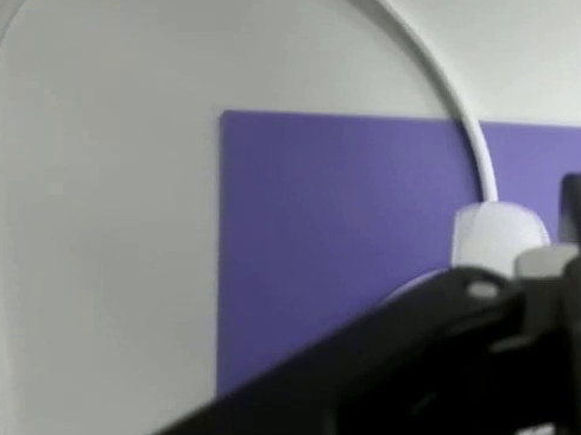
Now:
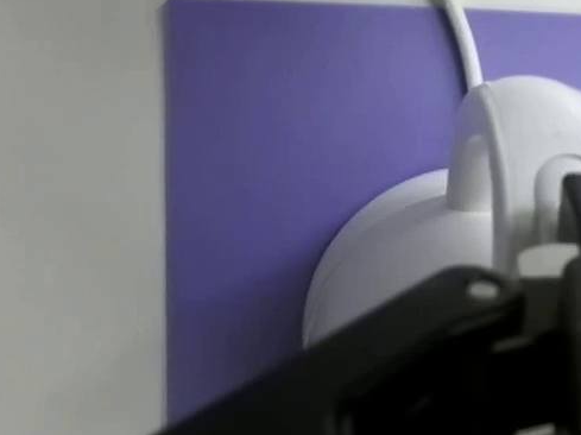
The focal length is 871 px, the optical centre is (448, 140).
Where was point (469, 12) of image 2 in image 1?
[484, 124]
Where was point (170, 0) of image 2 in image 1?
[225, 113]
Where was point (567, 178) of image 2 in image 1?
moved
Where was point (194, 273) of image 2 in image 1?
[240, 349]
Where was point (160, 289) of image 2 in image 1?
[212, 361]
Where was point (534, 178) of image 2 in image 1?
hidden
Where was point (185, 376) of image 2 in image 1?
out of view
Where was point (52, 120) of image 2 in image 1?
[125, 213]
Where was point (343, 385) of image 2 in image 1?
on the gripper
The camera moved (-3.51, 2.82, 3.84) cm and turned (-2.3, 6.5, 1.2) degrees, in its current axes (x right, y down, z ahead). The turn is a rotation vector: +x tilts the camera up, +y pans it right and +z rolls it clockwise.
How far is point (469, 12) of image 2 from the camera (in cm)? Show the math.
Same point in image 1: (484, 124)
Lens distortion: small
Without the rotation = (484, 124) rotated by (2.3, -6.5, -1.2) degrees = (384, 89)
Shift in x = 384 − 469 = -85 px
Pixels from centre = 384 − 448 = -64 px
Depth = (focal length × move right − pixels from centre × move ahead) ÷ shift = (871 × (-3.51) − (-64) × 3.84) ÷ (-85) = (-3057.21 − (-245.76)) ÷ (-85) = -2811.45 ÷ (-85) = 33.1 cm
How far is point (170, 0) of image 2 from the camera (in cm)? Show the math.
Same point in image 1: (225, 113)
Lens distortion: small
Without the rotation = (225, 113) rotated by (2.3, -6.5, -1.2) degrees = (115, 82)
Shift in y = 82 − 0 = 82 px
Pixels from centre = 82 − 140 = -58 px
Depth = (focal length × move down − pixels from centre × move ahead) ÷ shift = (871 × 2.82 − (-58) × 3.84) ÷ 82 = (2456.22 − (-222.72)) ÷ 82 = 2678.94 ÷ 82 = 32.7 cm
